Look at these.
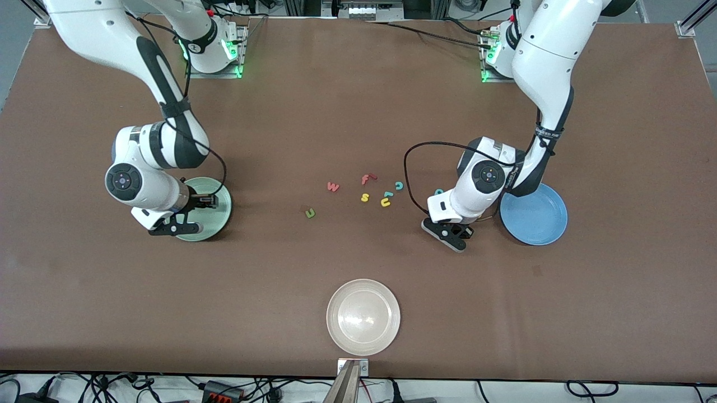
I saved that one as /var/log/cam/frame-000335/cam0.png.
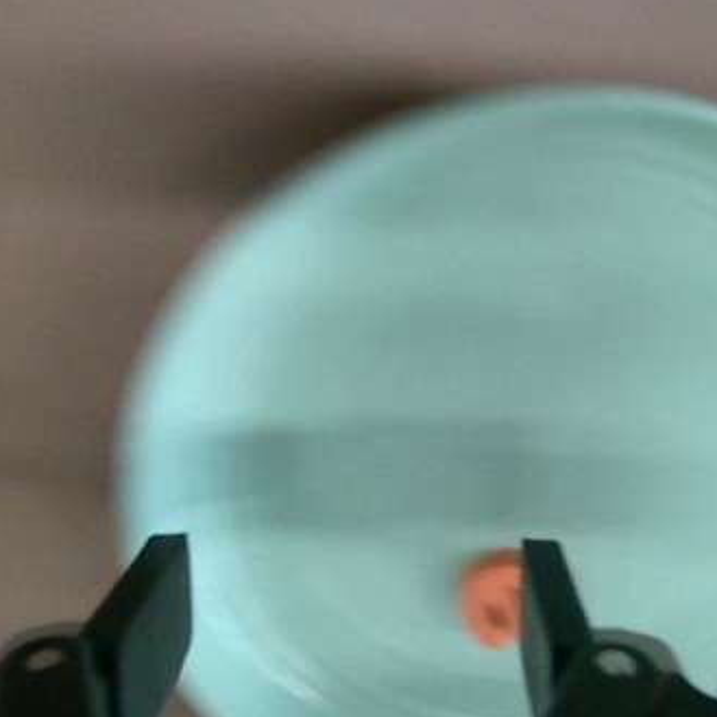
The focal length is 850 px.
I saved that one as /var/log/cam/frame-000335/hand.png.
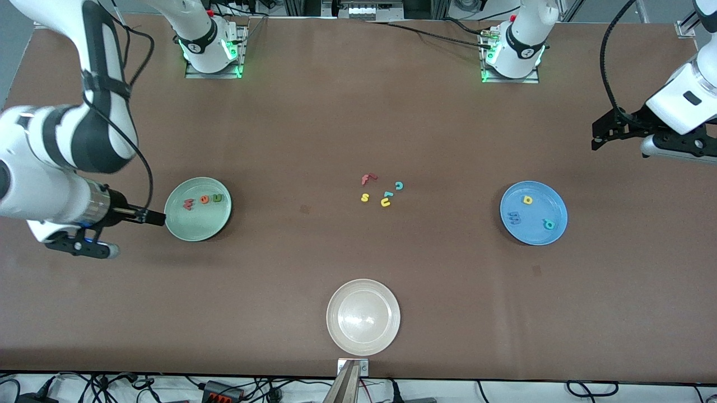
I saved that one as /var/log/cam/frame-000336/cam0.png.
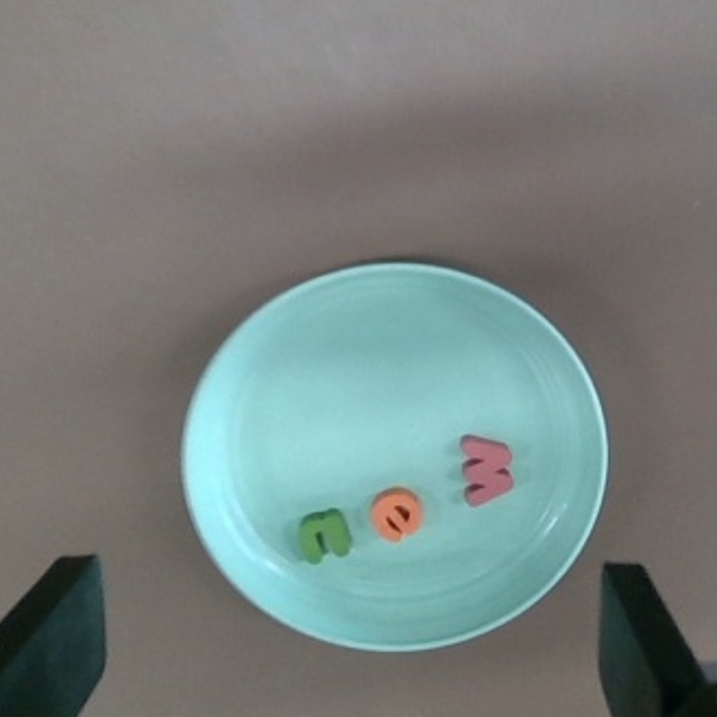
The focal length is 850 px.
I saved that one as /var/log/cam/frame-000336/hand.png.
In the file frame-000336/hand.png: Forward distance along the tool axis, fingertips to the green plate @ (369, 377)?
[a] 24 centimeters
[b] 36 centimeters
a
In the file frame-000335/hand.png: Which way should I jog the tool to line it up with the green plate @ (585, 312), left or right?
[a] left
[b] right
b
